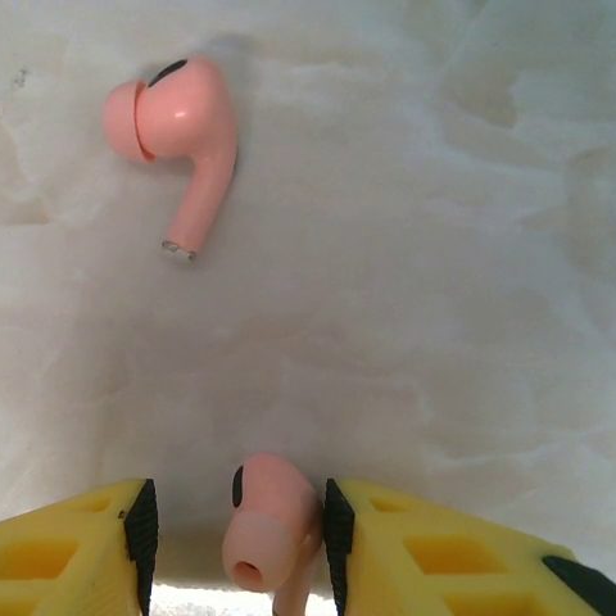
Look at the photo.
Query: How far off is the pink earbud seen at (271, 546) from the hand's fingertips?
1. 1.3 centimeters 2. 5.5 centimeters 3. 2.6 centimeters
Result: 1. 1.3 centimeters
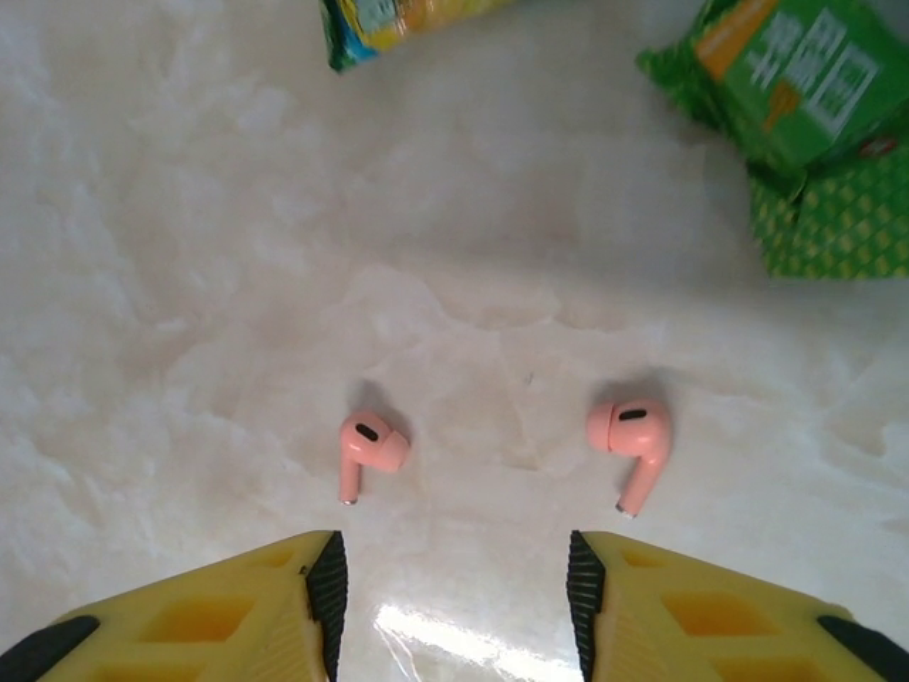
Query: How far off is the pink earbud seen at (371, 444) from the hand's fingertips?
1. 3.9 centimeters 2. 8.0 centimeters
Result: 2. 8.0 centimeters
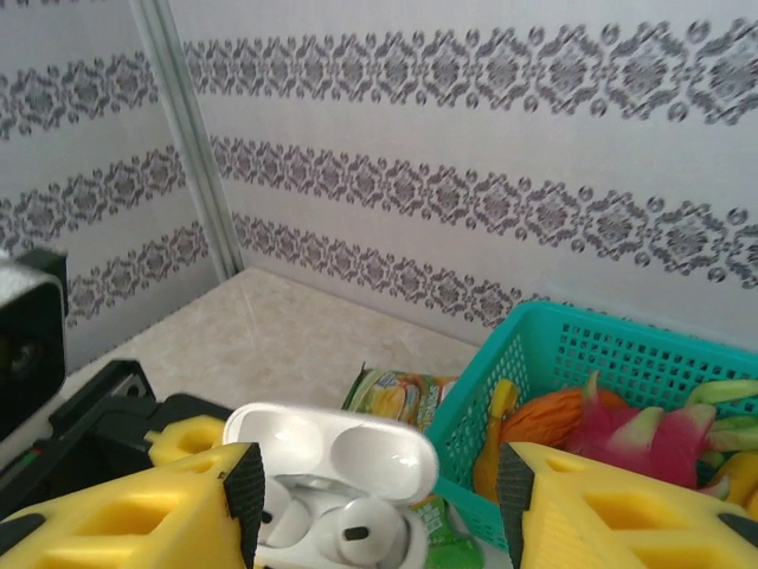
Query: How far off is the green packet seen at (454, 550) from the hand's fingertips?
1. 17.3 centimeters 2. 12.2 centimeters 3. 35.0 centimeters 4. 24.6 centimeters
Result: 3. 35.0 centimeters
